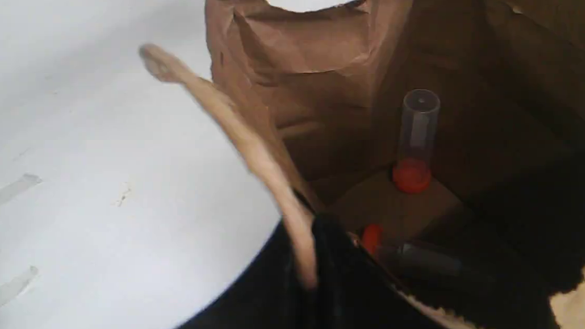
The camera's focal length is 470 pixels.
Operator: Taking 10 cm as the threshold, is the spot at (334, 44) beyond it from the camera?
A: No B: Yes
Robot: B: Yes
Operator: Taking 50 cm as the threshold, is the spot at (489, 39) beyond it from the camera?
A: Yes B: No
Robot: B: No
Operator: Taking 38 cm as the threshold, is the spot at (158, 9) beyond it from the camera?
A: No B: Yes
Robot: B: Yes
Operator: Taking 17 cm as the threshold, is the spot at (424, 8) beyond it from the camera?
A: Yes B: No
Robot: A: Yes
